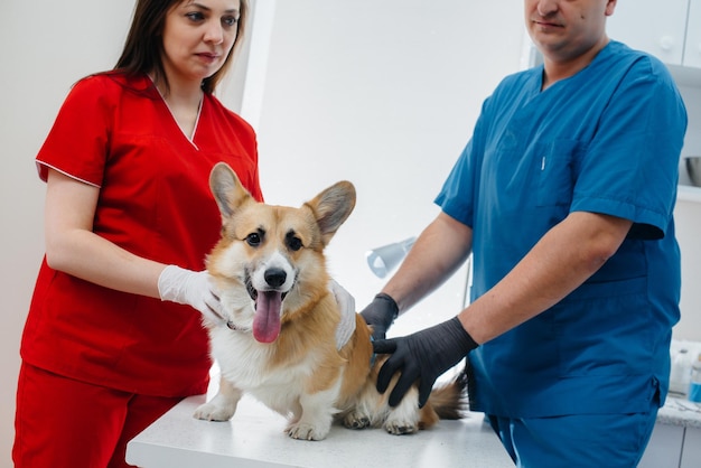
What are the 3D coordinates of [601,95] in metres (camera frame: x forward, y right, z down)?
(1.48, 0.53, -0.29)

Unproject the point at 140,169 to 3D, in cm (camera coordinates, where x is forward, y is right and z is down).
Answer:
(154, -46, -14)

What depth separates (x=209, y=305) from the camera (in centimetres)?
135

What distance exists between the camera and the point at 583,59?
1.59 meters

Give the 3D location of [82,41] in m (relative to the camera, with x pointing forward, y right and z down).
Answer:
(2.37, -0.91, -0.65)

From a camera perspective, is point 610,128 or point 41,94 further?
point 41,94

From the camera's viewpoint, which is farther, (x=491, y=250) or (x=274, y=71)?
(x=274, y=71)

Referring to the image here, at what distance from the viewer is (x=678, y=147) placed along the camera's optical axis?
1.42 m

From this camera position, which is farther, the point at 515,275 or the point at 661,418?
the point at 661,418

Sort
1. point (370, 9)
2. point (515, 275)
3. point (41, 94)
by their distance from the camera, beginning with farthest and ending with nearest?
1. point (370, 9)
2. point (41, 94)
3. point (515, 275)

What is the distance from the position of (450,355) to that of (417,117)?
1.85 meters

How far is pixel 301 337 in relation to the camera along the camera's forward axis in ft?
4.39

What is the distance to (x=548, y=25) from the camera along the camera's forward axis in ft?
5.01

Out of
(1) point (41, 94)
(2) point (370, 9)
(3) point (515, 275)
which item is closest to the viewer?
(3) point (515, 275)

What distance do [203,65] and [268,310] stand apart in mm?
680

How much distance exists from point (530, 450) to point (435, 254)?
545 millimetres

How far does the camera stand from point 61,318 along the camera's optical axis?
60.4 inches

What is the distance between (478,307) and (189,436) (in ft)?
2.05

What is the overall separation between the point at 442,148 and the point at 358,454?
2.07 m

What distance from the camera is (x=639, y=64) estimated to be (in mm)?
1474

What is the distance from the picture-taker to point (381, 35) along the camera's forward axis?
3152 millimetres

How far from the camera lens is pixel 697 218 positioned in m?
3.17

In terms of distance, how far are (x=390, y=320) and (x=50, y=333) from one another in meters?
0.77
